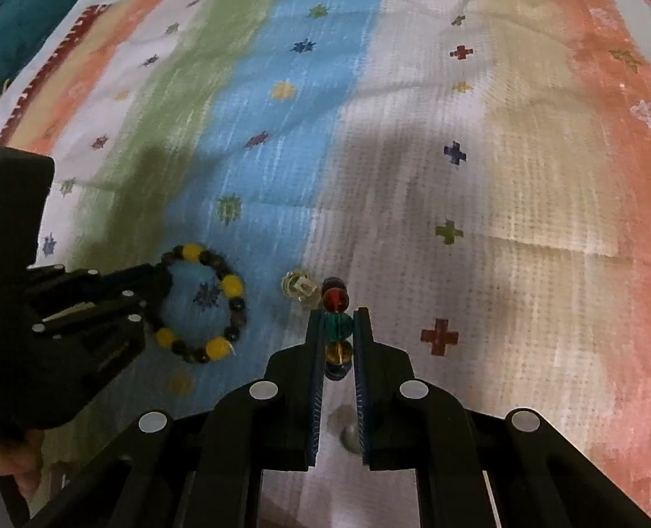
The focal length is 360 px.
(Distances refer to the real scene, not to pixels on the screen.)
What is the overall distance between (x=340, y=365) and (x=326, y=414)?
70 millimetres

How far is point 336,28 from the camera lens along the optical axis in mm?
282

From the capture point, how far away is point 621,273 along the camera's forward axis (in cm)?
16.4

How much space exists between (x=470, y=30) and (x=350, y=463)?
34.4cm

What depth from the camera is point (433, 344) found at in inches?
6.97

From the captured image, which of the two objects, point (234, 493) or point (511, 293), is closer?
point (234, 493)

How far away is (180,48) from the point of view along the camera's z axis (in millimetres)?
319

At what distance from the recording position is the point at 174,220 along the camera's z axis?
0.240 m

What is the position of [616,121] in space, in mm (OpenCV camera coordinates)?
(232, -110, 199)

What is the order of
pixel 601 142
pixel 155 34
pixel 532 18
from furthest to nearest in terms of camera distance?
pixel 155 34
pixel 532 18
pixel 601 142

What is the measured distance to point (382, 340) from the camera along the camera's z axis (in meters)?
0.184

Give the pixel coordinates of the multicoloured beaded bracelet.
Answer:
(335, 300)

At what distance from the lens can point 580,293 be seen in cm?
16.7

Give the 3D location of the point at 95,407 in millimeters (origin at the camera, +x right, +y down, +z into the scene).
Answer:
(-162, 104, 199)

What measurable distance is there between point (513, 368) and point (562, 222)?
9.4 cm

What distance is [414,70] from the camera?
0.246 m

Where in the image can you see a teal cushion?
(14, 32)

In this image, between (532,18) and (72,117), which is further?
(72,117)

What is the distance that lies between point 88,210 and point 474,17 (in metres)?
0.394
